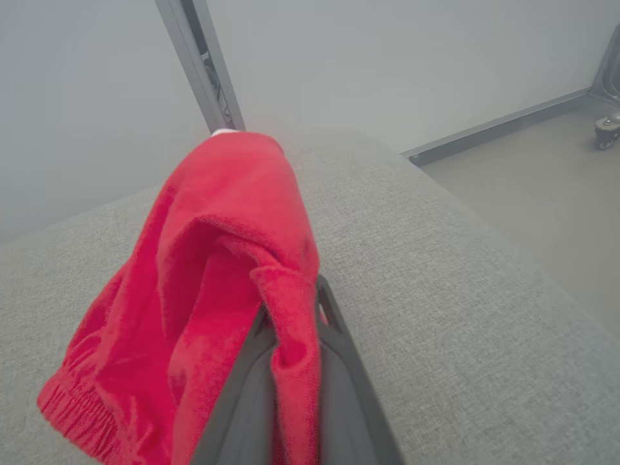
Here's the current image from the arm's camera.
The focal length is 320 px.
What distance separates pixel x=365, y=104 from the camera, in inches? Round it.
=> ~24 in
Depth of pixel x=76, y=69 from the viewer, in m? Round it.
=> ~0.46 m
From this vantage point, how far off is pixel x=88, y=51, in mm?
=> ~454 mm
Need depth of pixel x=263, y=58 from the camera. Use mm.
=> ~527 mm
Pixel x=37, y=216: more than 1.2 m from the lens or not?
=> No
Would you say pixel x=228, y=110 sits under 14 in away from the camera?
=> No
